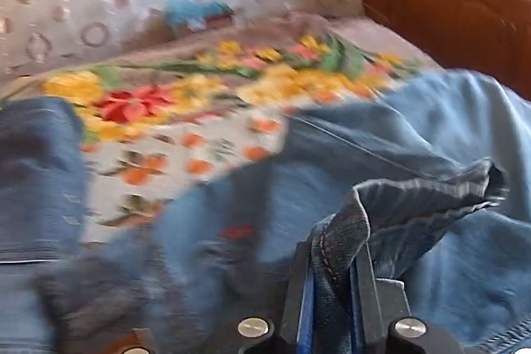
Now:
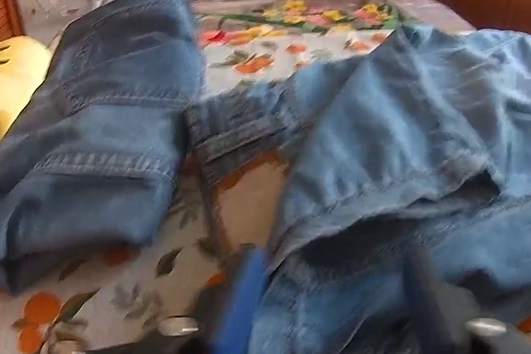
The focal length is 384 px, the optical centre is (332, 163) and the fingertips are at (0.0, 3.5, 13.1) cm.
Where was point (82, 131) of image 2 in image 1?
out of view
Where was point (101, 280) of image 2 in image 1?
out of view
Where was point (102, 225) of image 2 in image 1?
out of view
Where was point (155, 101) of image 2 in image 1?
[21, 262]
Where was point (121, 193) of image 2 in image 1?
out of view
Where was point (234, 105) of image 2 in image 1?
[95, 269]
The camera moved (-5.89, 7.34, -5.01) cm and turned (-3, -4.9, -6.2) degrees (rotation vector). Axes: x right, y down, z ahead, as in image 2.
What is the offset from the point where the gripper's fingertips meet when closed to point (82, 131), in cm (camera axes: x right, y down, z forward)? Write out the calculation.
Match in image 1: out of view, so can't triangulate
Depth ≈ 18.7 cm
Right of the camera ≈ -14.4 cm
Down from the camera ≈ -1.8 cm
From the fingertips = (right, down, depth) − fingertips = (-14.4, -1.8, 18.7) − (0.0, 3.5, 13.1) = (-14.4, -5.3, 5.6) cm
If I closed now, would that point be between the fingertips? no
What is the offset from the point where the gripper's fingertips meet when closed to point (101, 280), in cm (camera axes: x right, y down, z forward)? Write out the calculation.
Match in image 1: out of view, so can't triangulate
Depth ≈ 18.6 cm
Right of the camera ≈ -13.3 cm
Down from the camera ≈ 6.8 cm
From the fingertips = (right, down, depth) − fingertips = (-13.3, 6.8, 18.6) − (0.0, 3.5, 13.1) = (-13.3, 3.3, 5.5) cm
If I closed now, would that point be between the fingertips? no
